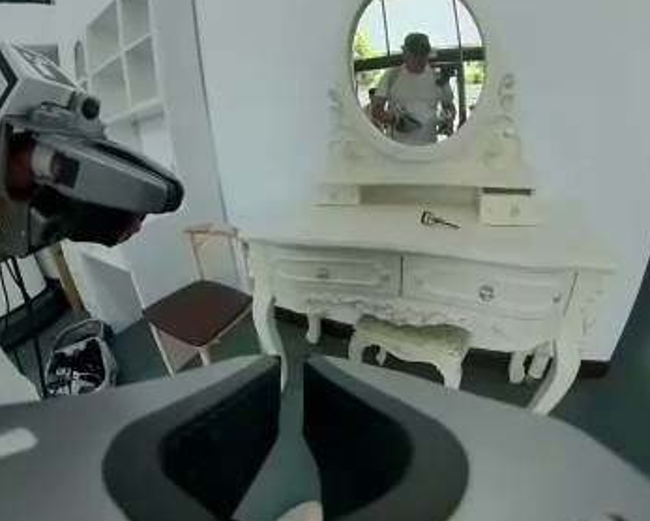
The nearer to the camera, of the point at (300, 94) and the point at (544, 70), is the point at (544, 70).
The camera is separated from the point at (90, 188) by 13.9 centimetres.
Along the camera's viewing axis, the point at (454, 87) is 57.1 centimetres out.
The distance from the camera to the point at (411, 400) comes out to 7.8 centimetres.
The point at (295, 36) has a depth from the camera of 63.4 centimetres.
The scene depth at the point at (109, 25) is 72.7 centimetres.
